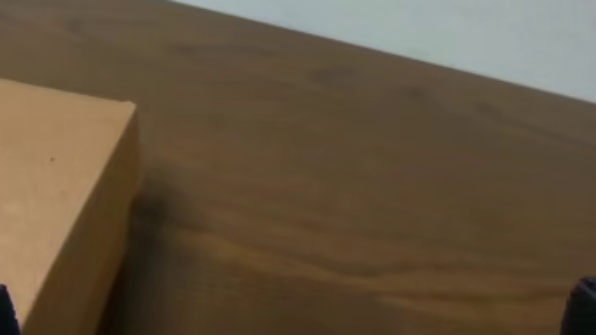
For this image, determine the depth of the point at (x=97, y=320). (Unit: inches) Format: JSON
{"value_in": 10.7}
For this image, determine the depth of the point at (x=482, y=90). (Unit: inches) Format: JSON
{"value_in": 23.5}
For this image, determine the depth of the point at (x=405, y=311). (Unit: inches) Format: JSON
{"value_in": 13.2}
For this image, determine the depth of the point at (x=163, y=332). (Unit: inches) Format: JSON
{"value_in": 11.4}
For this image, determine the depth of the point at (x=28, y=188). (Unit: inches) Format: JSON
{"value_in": 7.9}
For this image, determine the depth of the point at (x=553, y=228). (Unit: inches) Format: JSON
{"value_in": 16.9}
